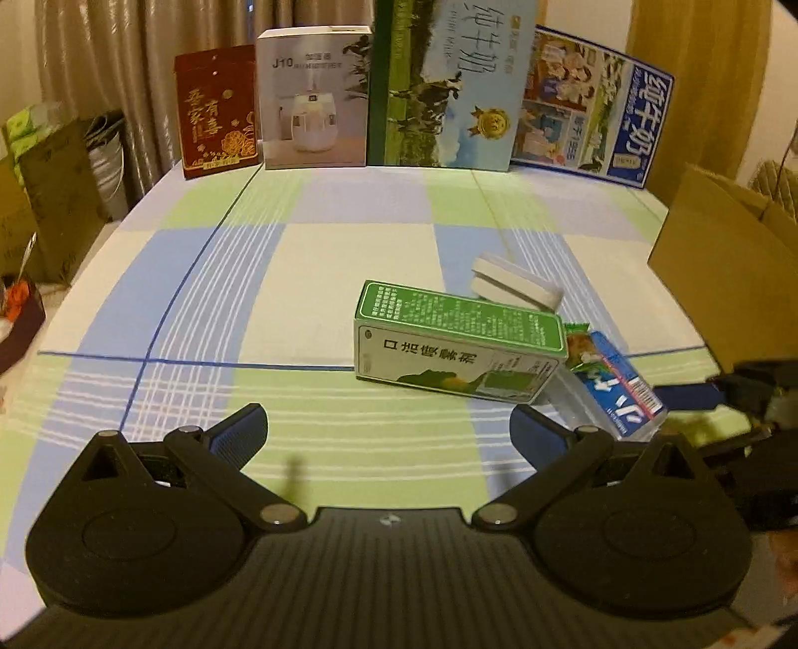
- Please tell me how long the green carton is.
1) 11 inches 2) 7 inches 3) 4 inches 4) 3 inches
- 3)
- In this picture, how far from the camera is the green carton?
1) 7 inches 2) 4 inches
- 1)
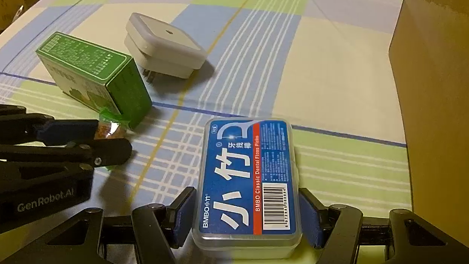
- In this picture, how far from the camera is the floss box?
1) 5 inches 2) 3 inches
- 1)
